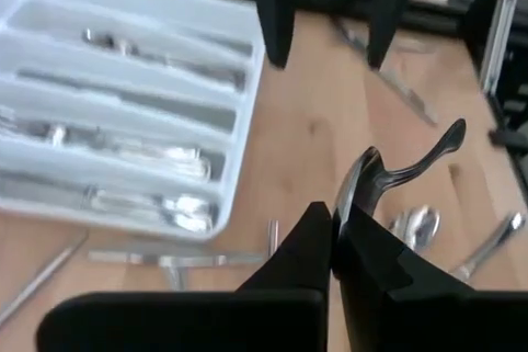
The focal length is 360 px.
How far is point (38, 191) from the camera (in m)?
0.30
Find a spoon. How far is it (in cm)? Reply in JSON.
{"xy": [414, 225], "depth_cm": 34.1}
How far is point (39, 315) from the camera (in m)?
0.26
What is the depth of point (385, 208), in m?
0.37
